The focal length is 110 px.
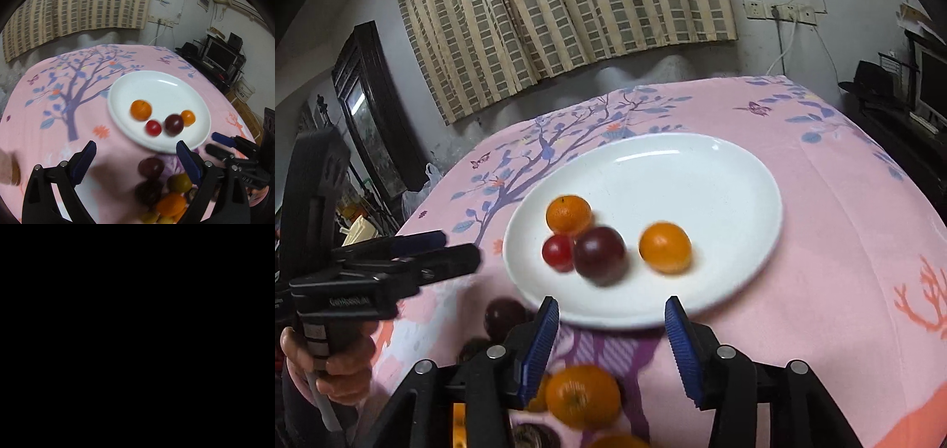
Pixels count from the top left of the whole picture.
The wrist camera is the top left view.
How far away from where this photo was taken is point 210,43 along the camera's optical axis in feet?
3.099

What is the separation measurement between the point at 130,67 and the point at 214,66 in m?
1.375

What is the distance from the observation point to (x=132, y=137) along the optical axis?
0.531 feet

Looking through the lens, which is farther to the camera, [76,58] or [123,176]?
[76,58]

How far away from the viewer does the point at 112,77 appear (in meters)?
0.316

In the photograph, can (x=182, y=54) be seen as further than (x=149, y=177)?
Yes

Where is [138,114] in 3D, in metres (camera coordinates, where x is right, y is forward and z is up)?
(0.005, 0.201, -0.001)

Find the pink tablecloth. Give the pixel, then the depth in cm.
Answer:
[52, 120], 18.7 cm

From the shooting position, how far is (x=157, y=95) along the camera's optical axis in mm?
284

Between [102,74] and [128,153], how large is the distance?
261 mm

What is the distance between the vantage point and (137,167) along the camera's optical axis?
0.540 ft

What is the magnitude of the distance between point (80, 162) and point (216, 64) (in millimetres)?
1618

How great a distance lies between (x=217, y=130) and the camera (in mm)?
234

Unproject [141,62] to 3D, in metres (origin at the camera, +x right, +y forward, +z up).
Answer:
(0.026, 0.413, 0.215)

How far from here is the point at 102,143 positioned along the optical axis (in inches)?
7.12

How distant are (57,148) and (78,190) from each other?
0.089 meters

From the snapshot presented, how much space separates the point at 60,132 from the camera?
17.6 centimetres

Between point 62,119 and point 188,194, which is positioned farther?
point 62,119
